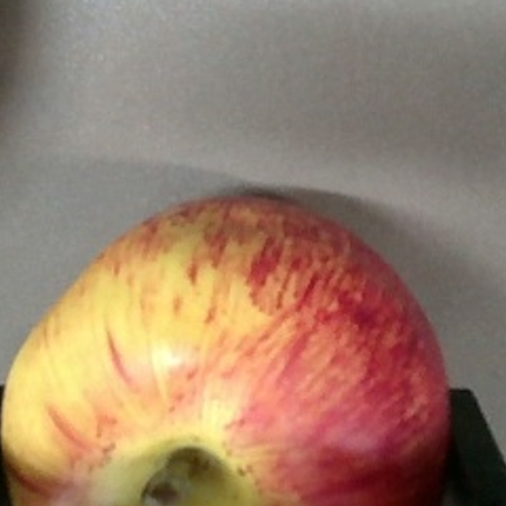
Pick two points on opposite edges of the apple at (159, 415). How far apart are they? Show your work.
Real span ≈ 6.8 cm
Edge pixels: (3, 415), (448, 415)
Span in pixels = 448 − 3 = 445 px
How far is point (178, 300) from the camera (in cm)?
11.6
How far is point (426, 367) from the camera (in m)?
0.125
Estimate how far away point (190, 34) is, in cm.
17.2
